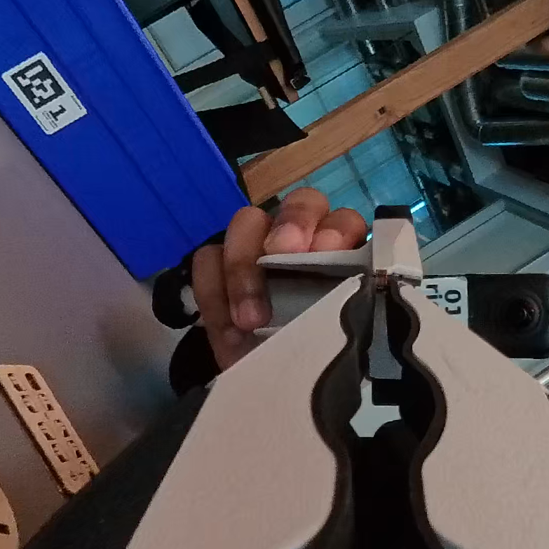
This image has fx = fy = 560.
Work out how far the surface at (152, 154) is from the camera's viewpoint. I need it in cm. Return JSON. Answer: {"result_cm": 42.5}
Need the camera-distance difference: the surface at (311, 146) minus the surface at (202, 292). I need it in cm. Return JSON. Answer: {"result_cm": 264.6}
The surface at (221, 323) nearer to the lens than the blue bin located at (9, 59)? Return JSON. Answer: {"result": true}
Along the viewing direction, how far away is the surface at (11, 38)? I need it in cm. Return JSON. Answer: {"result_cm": 40.4}
